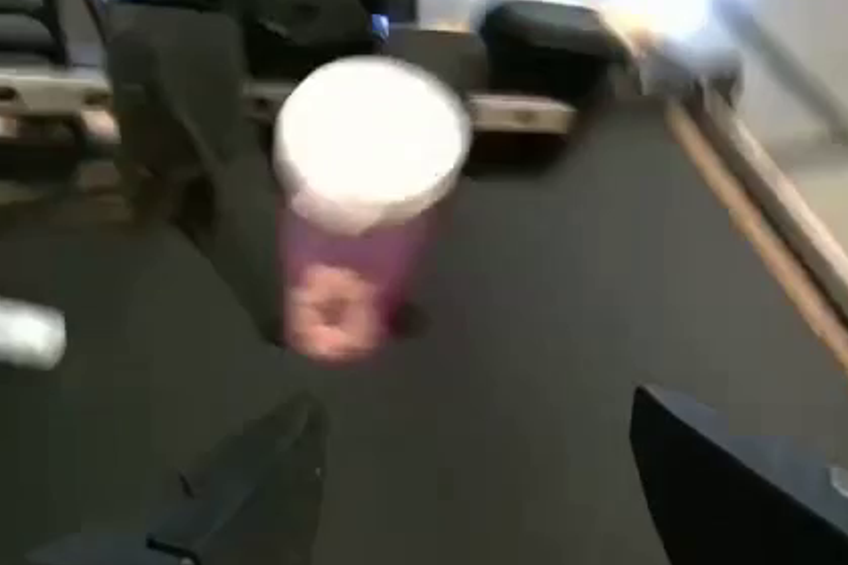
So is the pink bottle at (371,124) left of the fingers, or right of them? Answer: From what I can see, left.
